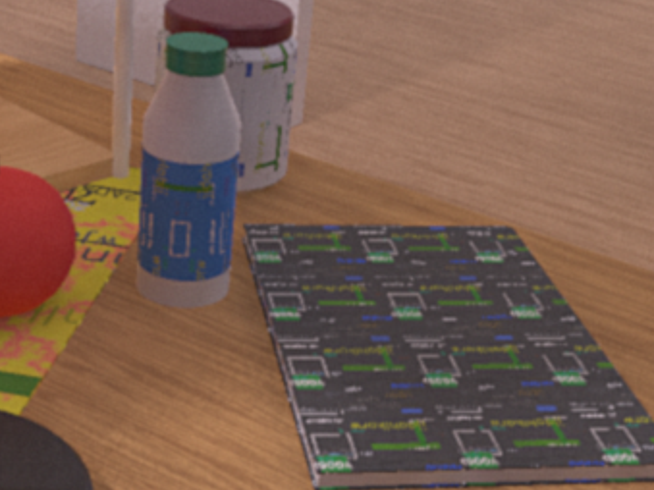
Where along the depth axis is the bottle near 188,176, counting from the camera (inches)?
24.9 inches
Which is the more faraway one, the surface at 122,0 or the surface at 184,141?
The surface at 122,0
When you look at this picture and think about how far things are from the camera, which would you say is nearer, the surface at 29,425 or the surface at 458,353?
The surface at 29,425
